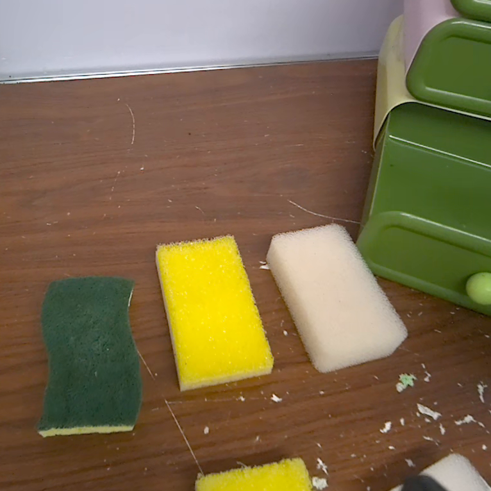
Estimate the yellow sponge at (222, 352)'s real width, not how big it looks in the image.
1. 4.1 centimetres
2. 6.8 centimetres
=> 2
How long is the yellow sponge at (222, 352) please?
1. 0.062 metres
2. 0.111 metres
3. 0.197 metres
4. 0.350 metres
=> 2
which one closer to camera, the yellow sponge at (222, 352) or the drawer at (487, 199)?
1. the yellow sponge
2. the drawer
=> 1
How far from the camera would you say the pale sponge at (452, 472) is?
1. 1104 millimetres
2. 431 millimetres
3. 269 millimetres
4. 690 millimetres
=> 3
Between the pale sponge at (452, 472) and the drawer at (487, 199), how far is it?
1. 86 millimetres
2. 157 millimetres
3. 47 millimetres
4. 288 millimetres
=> 4
